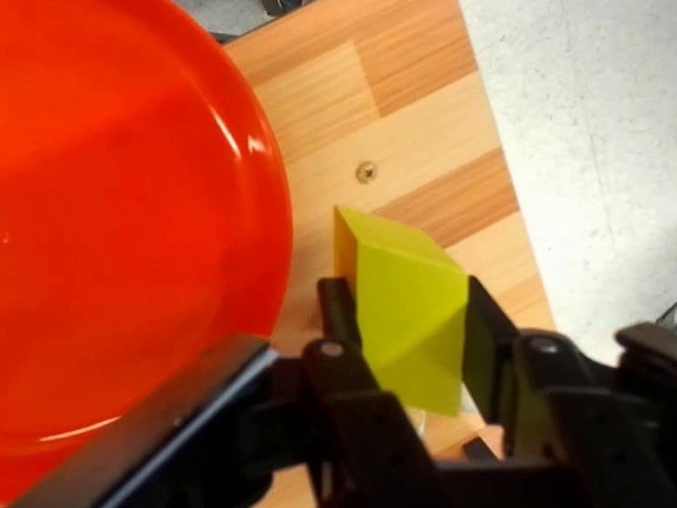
**Question:** What distance is point column 143, row 168 from the camera at, in cm? Answer in JSON.
**Answer:** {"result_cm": 21.7}

**Question:** What distance is point column 601, row 450 from the camera at, in cm? Answer in JSON.
**Answer:** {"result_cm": 8.7}

**Question:** What distance is point column 94, row 215 from the camera at, in cm? Answer in JSON.
**Answer:** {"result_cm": 21.7}

**Question:** What distance is point column 329, row 168 from the camera at, in cm? Answer in JSON.
**Answer:** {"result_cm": 23.3}

**Question:** What distance is point column 259, row 261 from the camera at, in cm? Answer in JSON.
**Answer:** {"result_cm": 23.1}

**Question:** What distance is point column 604, row 298 from the camera at, in cm? Answer in JSON.
**Answer:** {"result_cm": 106.3}

**Question:** Estimate depth: point column 5, row 285. [cm] Answer in JSON.
**Answer:** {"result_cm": 21.7}

